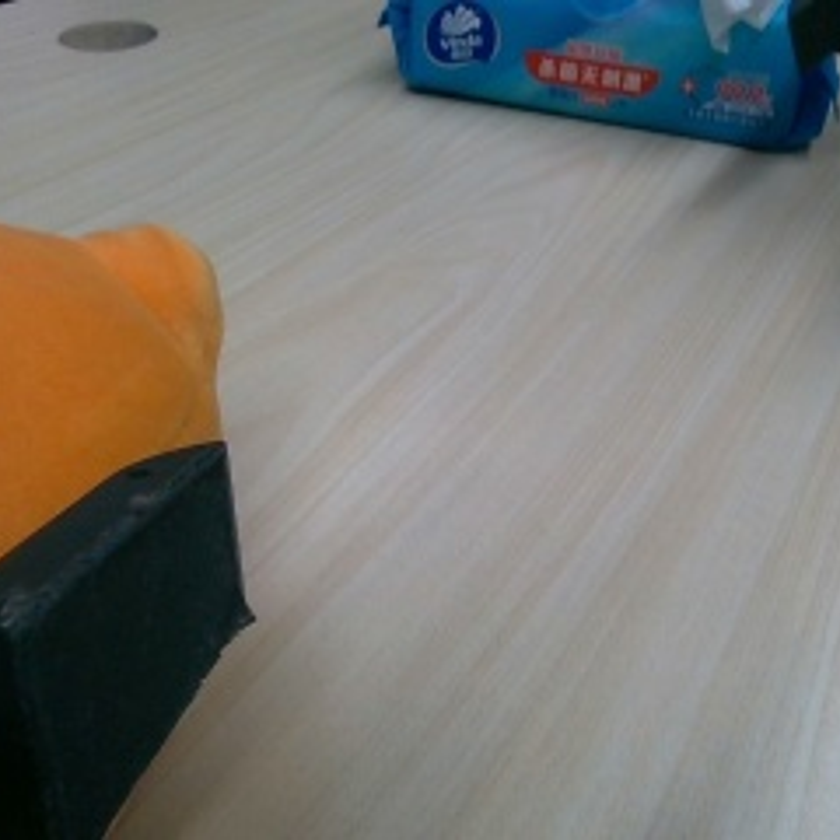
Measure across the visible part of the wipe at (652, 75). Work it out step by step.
Physical span ≈ 19.7 cm
Opposite edges: (404, 75), (834, 75)
Span in pixels = 834 − 404 = 430 px
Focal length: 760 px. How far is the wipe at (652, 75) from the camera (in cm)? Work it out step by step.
Depth = focal length × physical span ÷ span in pixels = 760 × 19.7 ÷ 430 = 34.8 cm
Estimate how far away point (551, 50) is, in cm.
34.0
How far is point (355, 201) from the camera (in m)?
0.297
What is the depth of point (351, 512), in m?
0.190
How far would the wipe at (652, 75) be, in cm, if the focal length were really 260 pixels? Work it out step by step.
Depth = focal length × physical span ÷ span in pixels = 260 × 19.7 ÷ 430 = 11.9 cm
